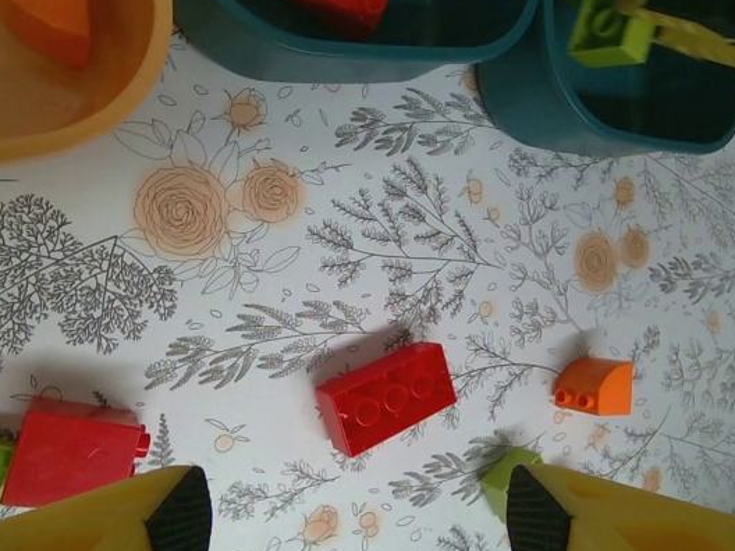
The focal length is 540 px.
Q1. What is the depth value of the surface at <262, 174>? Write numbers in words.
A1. Twenty-five centimetres.

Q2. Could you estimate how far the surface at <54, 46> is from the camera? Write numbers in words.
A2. Twenty centimetres.

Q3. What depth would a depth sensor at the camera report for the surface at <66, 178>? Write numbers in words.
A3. Twenty-one centimetres.

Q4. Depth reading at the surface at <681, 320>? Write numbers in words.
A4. Forty centimetres.

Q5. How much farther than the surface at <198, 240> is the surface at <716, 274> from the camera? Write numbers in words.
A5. Nineteen centimetres.

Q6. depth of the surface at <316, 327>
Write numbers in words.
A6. Twenty-six centimetres.

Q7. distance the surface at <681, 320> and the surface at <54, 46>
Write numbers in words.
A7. Forty-two centimetres.

